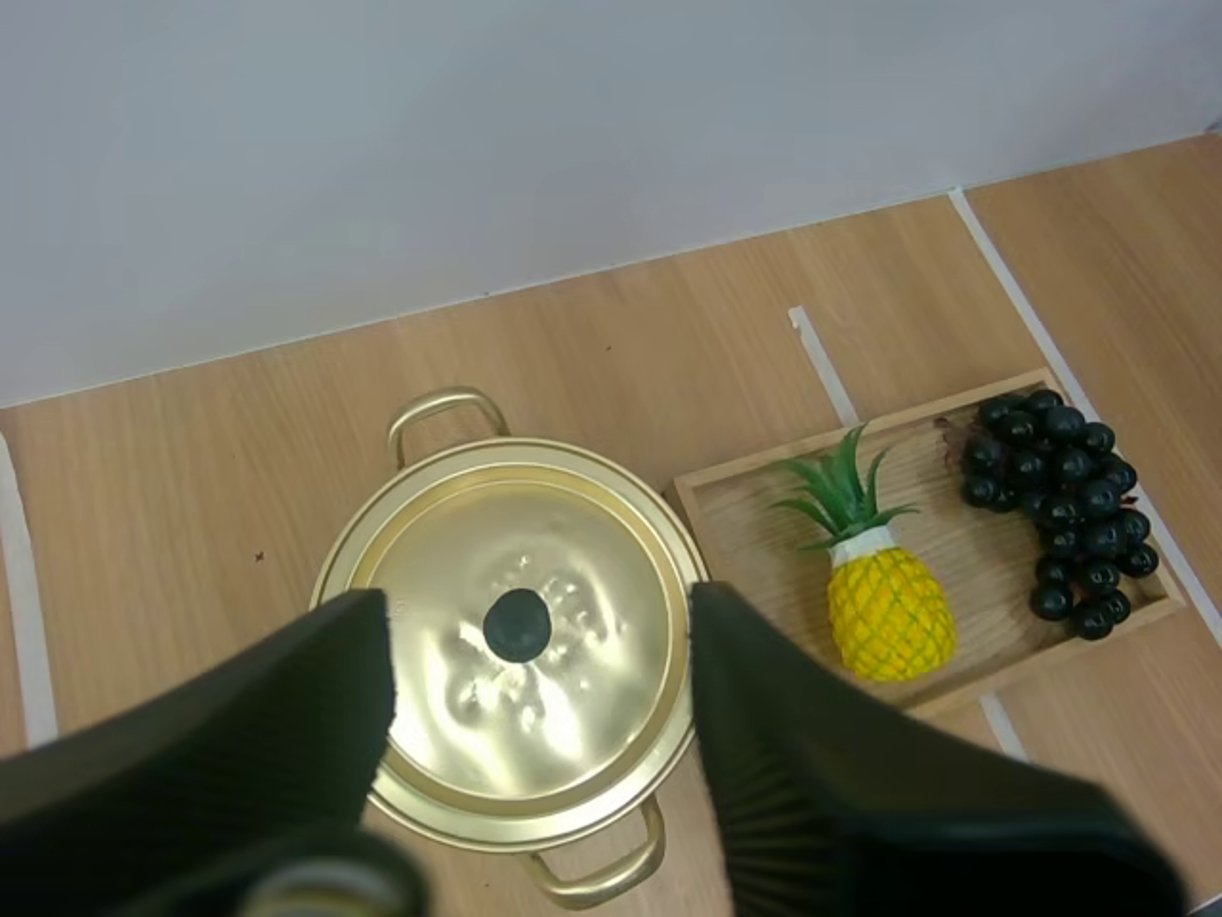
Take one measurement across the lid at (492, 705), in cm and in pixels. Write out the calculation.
Actual size ≈ 17.1 cm
Edges: (460, 849), (553, 441)
Size in the image = √((553 − 460)² + (849 − 441)²) = 418 px
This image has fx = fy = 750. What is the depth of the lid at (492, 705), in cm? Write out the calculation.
Depth = focal length × actual size ÷ size in the image = 750 × 17.1 ÷ 418 = 30.7 cm
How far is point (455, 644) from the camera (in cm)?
30.4
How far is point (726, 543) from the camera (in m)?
0.411
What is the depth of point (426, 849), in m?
0.339
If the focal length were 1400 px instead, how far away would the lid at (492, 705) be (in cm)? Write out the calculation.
Depth = focal length × actual size ÷ size in the image = 1400 × 17.1 ÷ 418 = 57.3 cm
